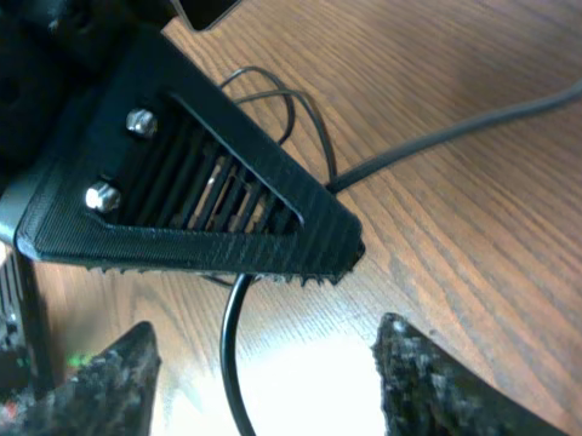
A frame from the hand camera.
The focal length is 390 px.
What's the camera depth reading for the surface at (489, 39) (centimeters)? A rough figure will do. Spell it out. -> Thirty centimetres
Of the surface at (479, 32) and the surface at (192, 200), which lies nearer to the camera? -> The surface at (192, 200)
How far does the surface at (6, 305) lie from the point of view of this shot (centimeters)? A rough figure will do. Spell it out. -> Fifty-one centimetres
